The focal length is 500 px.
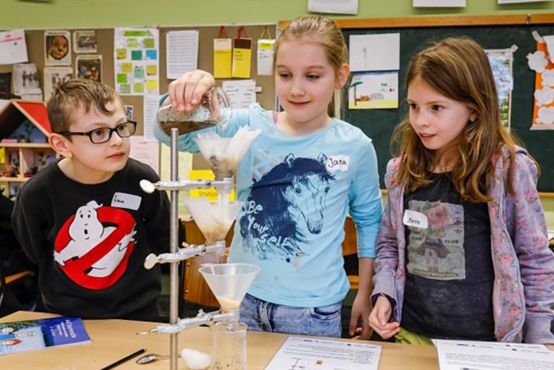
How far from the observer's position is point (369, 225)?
1.52 metres

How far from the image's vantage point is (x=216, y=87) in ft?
3.77

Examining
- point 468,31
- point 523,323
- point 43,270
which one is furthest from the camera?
point 468,31

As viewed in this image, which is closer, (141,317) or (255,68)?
(141,317)

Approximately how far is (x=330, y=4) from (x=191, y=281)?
7.83ft

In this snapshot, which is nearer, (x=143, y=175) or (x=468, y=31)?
(x=143, y=175)

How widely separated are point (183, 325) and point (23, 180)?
337 cm

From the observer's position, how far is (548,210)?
11.4 feet

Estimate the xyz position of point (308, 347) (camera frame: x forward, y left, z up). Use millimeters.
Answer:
(1220, -77, -398)

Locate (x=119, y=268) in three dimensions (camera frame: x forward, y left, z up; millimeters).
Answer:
(1546, 488, -260)

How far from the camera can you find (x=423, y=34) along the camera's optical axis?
3.50 m

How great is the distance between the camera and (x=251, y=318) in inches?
56.3

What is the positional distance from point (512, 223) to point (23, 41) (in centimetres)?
388

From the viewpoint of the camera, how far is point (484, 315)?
1341mm

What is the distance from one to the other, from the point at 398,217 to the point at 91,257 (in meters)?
0.92

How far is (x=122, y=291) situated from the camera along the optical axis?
1548 millimetres

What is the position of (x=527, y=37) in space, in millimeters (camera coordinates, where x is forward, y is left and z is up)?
(3391, -1678, 991)

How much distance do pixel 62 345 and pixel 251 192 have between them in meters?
0.64

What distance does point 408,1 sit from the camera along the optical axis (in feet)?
11.5

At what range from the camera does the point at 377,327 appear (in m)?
1.29

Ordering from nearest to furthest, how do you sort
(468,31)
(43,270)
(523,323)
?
(523,323), (43,270), (468,31)

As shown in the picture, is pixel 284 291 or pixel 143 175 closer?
pixel 284 291

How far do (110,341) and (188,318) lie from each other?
0.55m
